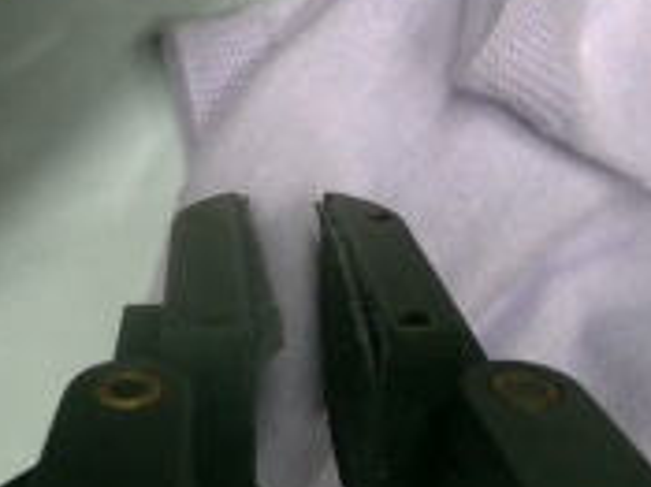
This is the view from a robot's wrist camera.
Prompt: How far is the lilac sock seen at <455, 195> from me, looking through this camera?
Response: Its depth is about 0.107 metres.

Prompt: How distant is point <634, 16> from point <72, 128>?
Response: ~0.082 metres

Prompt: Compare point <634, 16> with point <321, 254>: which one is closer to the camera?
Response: Pretty sure it's point <321, 254>.

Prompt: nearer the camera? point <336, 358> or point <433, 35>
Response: Point <336, 358> is the nearer one.

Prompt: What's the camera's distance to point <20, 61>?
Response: It's roughly 0.117 metres from the lens.

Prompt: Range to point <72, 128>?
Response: About 0.117 metres from the camera.

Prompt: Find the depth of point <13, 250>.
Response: 0.111 metres or so.

